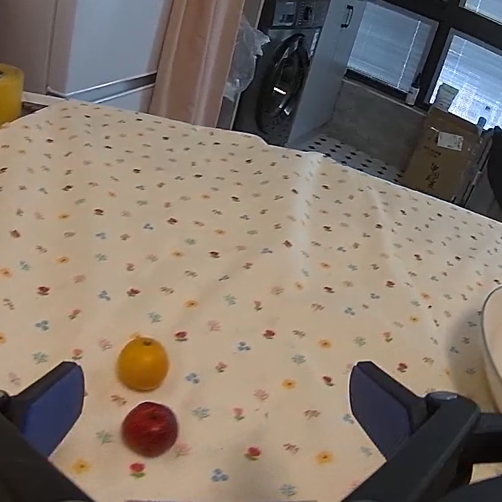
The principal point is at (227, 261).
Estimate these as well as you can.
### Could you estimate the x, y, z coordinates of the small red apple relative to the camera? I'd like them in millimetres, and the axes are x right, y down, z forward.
(-31, 76, 202)

